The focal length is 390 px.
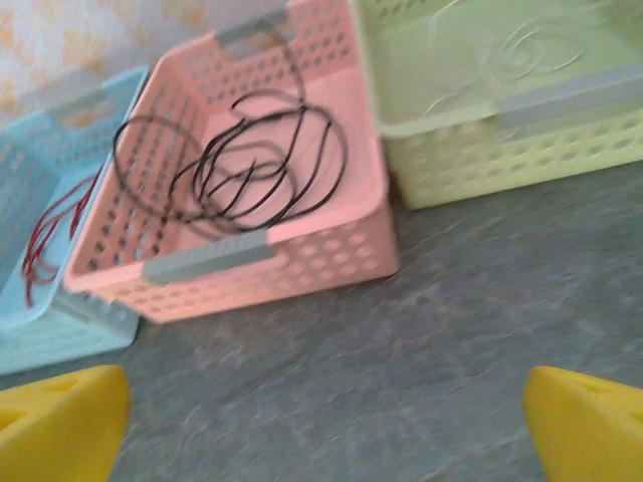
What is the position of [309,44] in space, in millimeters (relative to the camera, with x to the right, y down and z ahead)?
(-16, -200, 405)

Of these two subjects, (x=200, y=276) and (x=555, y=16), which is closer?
(x=200, y=276)

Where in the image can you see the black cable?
[252,171]

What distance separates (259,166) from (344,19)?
0.554ft

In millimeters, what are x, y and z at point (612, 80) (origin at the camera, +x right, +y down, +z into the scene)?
(138, -76, 187)

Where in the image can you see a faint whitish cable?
[522,45]

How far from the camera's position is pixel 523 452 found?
0.184 metres

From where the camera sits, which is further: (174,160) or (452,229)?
(174,160)

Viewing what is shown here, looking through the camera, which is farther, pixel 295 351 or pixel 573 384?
pixel 295 351

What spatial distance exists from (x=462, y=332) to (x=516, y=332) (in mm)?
29

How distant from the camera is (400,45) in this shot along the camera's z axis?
0.411 metres

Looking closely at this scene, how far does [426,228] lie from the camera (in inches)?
10.82

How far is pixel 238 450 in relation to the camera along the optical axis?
0.756ft

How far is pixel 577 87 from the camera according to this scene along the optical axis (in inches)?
7.54

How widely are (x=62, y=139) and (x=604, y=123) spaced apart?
21.03 inches

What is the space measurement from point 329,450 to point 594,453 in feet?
0.555

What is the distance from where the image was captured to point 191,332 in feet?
0.960

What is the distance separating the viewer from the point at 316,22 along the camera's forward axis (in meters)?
0.390

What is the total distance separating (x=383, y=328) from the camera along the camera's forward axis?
0.244 metres
